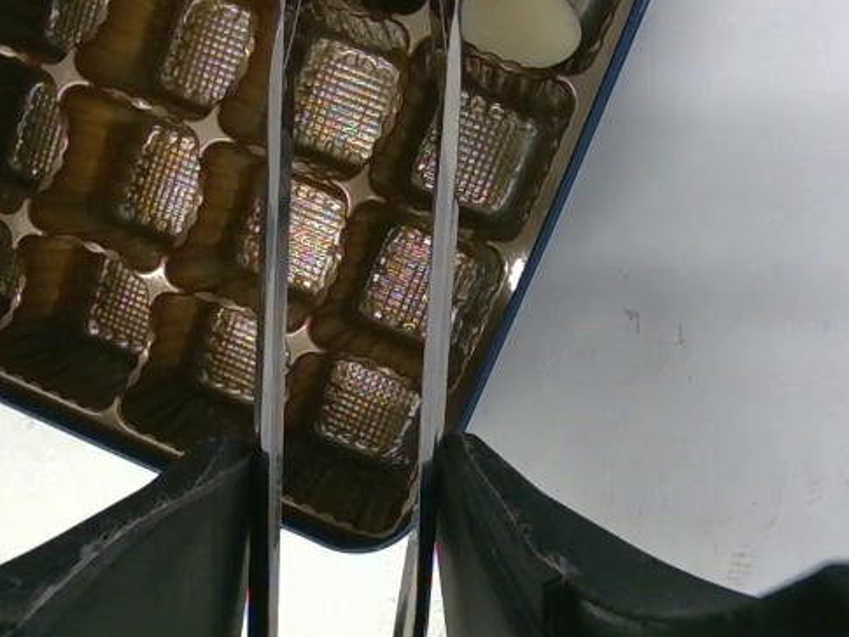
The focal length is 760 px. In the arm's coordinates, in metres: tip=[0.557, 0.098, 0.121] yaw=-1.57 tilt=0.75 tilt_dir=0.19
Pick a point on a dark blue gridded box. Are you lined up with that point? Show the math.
Dark blue gridded box: at (41, 259)
Spot straight below the gripper: (399, 362)
Offset right in the image: about -0.105 m
Offset up in the image: about 0.033 m
Image right, in the arm's axes = (cos(yaw), sin(yaw)) = (cos(-1.57), sin(-1.57)) = (0.001, -1.000)
Image up, in the arm's axes = (-sin(yaw), cos(yaw)) = (1.000, 0.001)
Move = offset right * image right + offset up * image up = -0.105 * (0.001, -1.000) + 0.033 * (1.000, 0.001) = (0.033, 0.105) m
Target = tip + move = (0.557, 0.098) + (0.033, 0.105) = (0.590, 0.203) m
Length of the move = sqrt(0.033^2 + 0.105^2) = 0.110 m
Lined up (within 0.02 m)? 0.110 >= 0.02, so no
